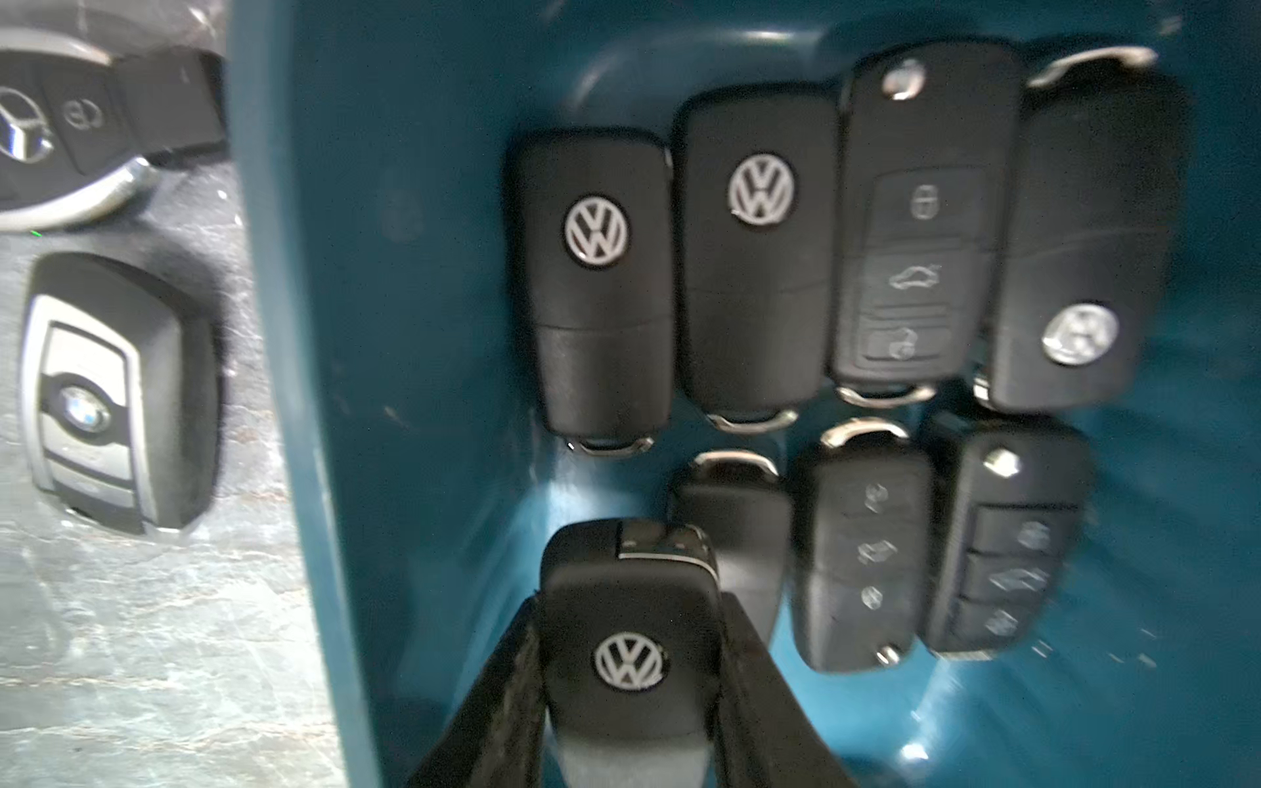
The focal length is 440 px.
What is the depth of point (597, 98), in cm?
9.2
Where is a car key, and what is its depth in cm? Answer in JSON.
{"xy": [632, 655], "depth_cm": 7.6}
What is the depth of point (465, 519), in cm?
8.6
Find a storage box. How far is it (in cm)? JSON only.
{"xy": [424, 343], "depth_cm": 6.7}
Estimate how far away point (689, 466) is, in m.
0.112
